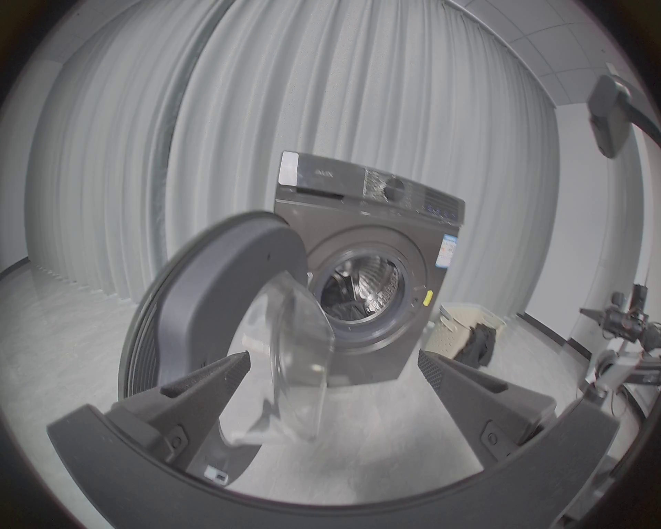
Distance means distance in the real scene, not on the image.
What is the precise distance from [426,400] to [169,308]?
3.252 feet

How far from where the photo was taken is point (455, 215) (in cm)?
49.8

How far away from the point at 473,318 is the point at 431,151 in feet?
3.51

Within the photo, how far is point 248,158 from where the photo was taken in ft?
2.32

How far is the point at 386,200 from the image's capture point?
0.45 meters

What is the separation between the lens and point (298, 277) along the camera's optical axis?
1.186 ft

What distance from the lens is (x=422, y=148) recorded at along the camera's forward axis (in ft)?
2.65

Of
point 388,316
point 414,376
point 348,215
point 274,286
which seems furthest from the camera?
point 414,376

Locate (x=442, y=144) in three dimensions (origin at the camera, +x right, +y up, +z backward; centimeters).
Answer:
(65.4, 69.9, -81.6)

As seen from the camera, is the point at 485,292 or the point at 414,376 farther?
the point at 485,292

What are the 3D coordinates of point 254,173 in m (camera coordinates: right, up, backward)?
(-0.355, 0.427, -0.753)

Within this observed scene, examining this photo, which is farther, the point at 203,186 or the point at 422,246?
the point at 203,186

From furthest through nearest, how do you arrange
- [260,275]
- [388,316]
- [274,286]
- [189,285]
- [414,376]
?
[414,376] > [388,316] > [274,286] > [260,275] > [189,285]

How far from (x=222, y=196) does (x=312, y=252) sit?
613 mm

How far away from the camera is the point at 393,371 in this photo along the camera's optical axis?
70.9 cm

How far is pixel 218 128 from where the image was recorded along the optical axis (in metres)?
0.63

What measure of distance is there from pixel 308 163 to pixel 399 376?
0.99m

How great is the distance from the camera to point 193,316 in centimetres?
9.9

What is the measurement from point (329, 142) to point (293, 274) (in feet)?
2.58

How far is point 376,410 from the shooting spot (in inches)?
23.45

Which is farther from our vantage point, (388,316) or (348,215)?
(388,316)

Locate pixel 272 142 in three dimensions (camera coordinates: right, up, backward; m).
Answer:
(-0.286, 0.606, -0.766)

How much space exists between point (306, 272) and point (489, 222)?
142.6cm
